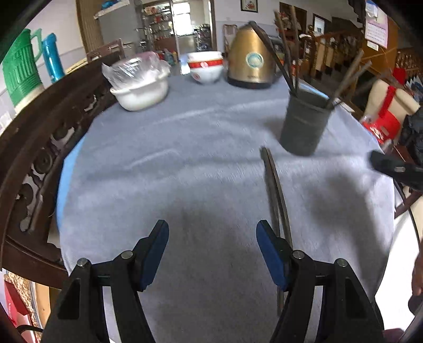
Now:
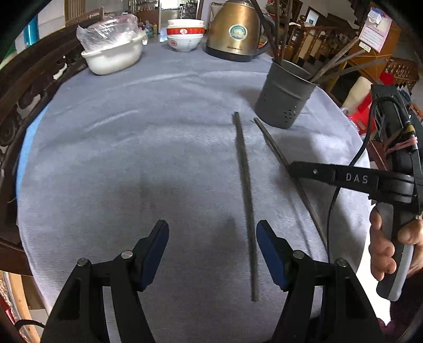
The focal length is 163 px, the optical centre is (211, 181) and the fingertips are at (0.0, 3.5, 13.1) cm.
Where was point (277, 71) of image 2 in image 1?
[295, 104]
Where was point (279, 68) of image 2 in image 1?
[297, 101]
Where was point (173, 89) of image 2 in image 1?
[203, 127]
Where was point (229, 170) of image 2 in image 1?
[259, 203]
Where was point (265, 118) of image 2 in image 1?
[289, 149]
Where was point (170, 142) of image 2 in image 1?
[205, 180]
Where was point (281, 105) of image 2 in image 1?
[302, 135]
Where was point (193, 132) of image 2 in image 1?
[226, 170]
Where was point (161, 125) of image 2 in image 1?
[196, 164]
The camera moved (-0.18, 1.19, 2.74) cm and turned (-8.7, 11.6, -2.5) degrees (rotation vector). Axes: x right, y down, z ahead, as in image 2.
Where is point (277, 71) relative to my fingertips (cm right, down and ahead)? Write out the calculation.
Match in image 1: (295, 104)
Lens distortion: too large to triangulate
Depth by eye ≈ 17.3 cm
Right of the camera ≈ 9.2 cm
Down from the camera ≈ -15.2 cm
From the fingertips = (right, down, depth) − fingertips = (9.2, -15.2, 17.3) − (0.0, 3.5, 13.1) = (9.2, -18.7, 4.2) cm
Would closing now pinch that exact spot? no
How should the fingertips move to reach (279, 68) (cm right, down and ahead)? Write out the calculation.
Match in image 1: (297, 101)
Lens distortion: too large to triangulate
Depth by eye ≈ 16.7 cm
Right of the camera ≈ 9.3 cm
Down from the camera ≈ -15.3 cm
From the fingertips = (right, down, depth) − fingertips = (9.3, -15.3, 16.7) − (0.0, 3.5, 13.1) = (9.3, -18.8, 3.6) cm
Would closing now pinch that exact spot? no
